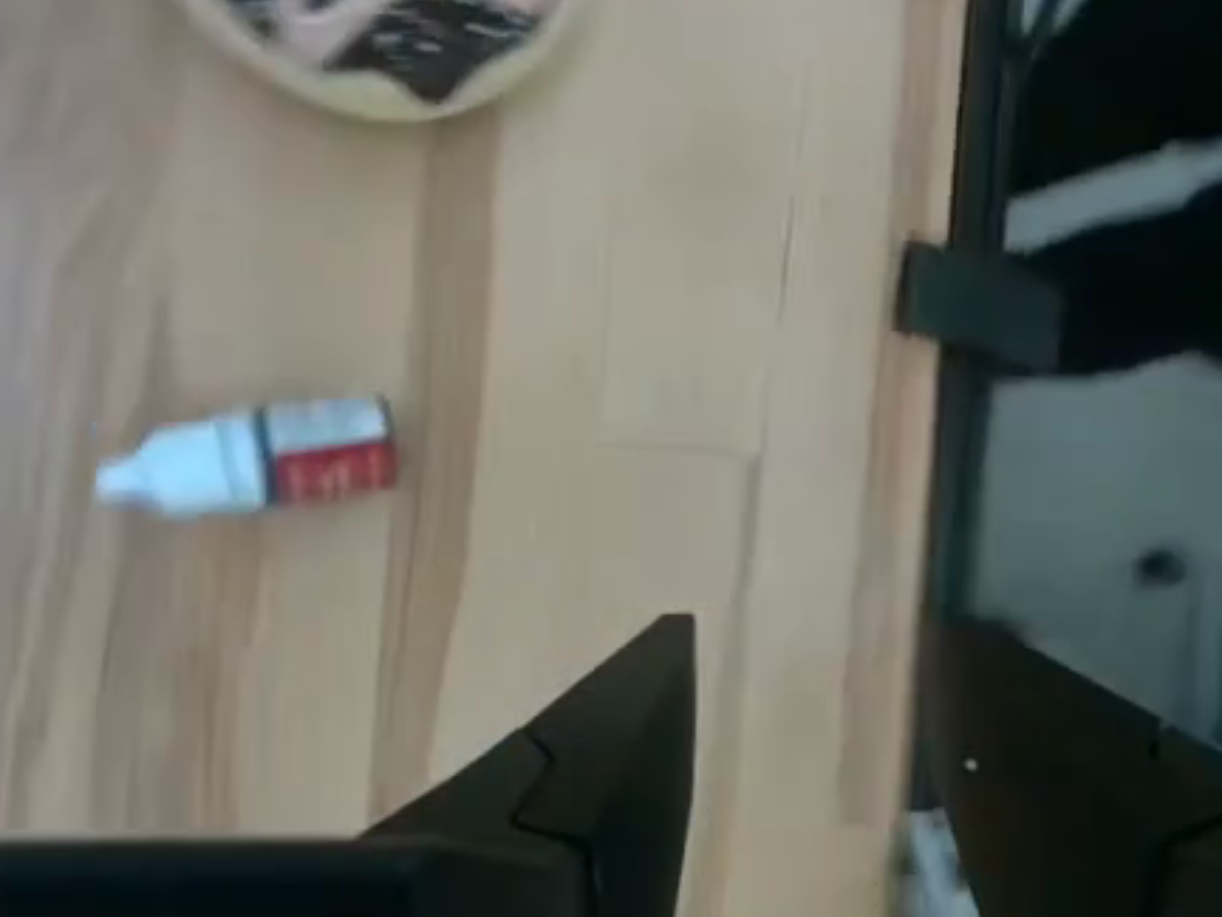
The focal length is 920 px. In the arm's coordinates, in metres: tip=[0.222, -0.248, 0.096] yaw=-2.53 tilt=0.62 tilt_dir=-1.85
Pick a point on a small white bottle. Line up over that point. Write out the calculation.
Small white bottle: at (253, 459)
Going straight down, the gripper lands at: (540, 583)
Error right in the image ≈ -0.058 m
Error up in the image ≈ 0.026 m
Image right, in the arm's axes = (cos(yaw), sin(yaw)) = (cos(-2.53), sin(-2.53)) = (-0.819, -0.574)
Image up, in the arm's axes = (-sin(yaw), cos(yaw)) = (0.574, -0.819)
Move = error right × image right + error up × image up = -0.058 × (-0.819, -0.574) + 0.026 × (0.574, -0.819) = (0.062, 0.012) m
Target = tip + move = (0.222, -0.248) + (0.062, 0.012) = (0.284, -0.236) m
Distance to move = √(0.062² + 0.012²) = 0.063 m
Lined up before the move (within 0.02 m)? 0.063 ≥ 0.02, so no
